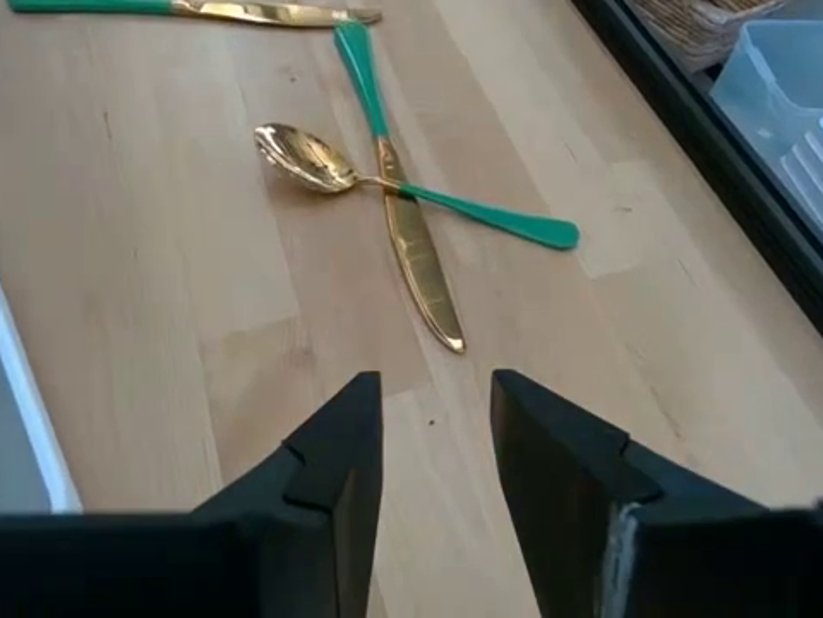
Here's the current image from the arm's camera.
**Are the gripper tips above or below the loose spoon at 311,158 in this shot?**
The gripper tips appear below the loose spoon at 311,158 in the shot.

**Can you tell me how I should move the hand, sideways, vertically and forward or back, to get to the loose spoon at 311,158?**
Head 49 mm left, 26 mm up and 204 mm forward.

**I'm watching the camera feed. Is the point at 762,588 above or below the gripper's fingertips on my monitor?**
In the 2D image, the point at 762,588 is below the gripper's fingertips.

